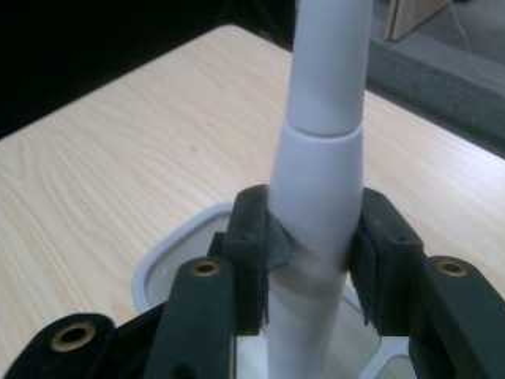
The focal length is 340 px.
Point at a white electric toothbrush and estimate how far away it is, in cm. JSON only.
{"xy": [316, 172], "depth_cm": 7.7}
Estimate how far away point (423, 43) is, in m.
1.465
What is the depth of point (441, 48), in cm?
143.7
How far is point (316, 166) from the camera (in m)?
0.077
